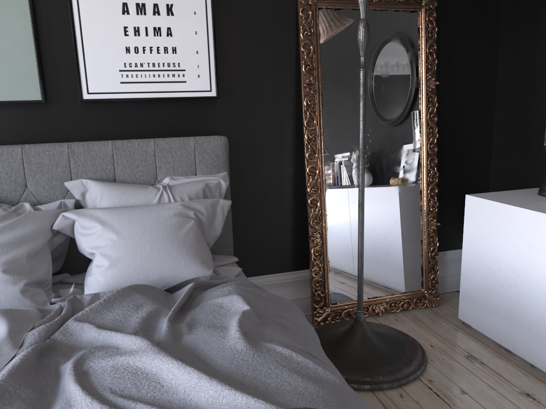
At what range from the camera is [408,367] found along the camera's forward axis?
8.39 ft

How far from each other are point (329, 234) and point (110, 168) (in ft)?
4.73

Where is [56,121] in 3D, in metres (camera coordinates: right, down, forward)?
(-1.23, -0.53, 2.69)

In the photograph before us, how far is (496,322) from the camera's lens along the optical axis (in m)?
2.81

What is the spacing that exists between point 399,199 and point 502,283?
86 centimetres

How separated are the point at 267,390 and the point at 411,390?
4.51 ft

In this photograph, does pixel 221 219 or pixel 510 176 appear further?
pixel 510 176

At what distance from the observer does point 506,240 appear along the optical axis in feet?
8.77

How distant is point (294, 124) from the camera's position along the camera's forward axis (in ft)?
10.2

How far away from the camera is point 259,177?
3109mm

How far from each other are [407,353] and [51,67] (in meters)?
2.57

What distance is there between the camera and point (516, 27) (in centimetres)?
328

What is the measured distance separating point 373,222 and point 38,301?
2104mm

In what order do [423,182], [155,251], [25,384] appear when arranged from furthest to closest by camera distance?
[423,182] → [155,251] → [25,384]

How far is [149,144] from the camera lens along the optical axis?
2716mm

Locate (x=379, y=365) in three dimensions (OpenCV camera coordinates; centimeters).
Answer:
(58, 83, 257)

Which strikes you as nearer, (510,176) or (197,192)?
(197,192)

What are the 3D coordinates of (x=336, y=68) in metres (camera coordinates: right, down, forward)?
(0.41, -0.94, 3.04)

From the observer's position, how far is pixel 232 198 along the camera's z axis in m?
3.08

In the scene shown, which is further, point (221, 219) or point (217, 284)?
point (221, 219)

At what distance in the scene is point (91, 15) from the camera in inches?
102

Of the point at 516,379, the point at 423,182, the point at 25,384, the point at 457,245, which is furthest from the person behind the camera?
the point at 457,245

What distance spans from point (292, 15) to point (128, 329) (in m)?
2.18
